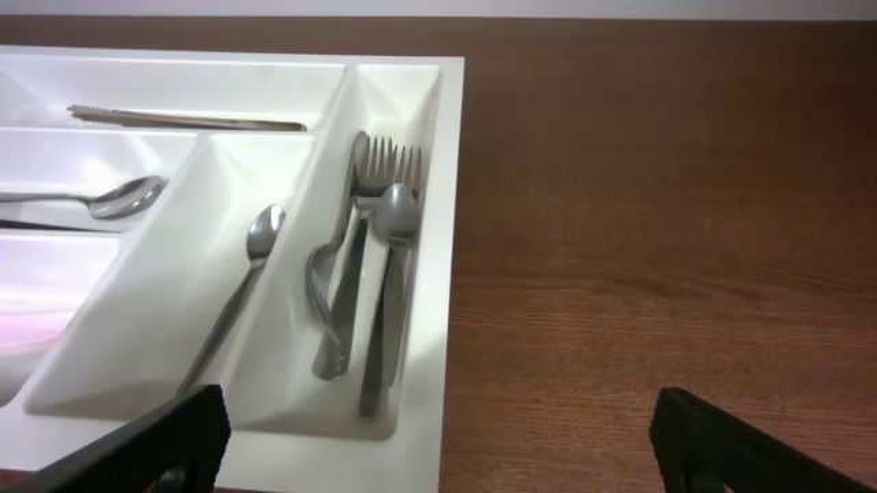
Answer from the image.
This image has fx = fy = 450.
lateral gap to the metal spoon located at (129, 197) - 225 millimeters left.
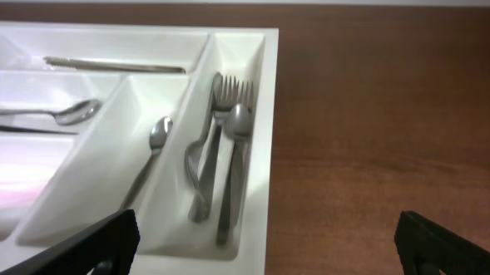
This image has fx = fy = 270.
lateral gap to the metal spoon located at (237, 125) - 31 millimeters left.
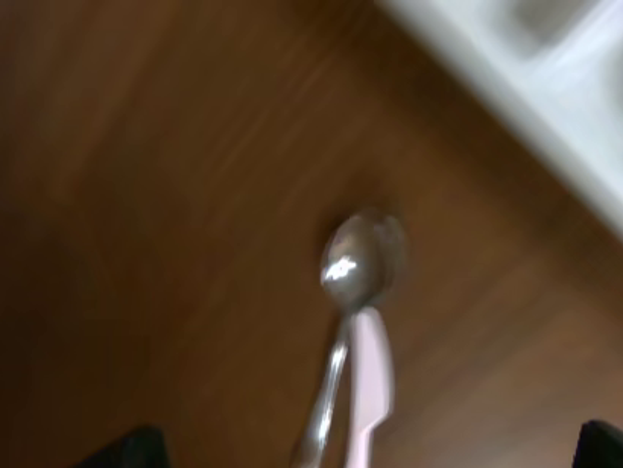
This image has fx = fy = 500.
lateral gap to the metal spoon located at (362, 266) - 7 millimeters left.
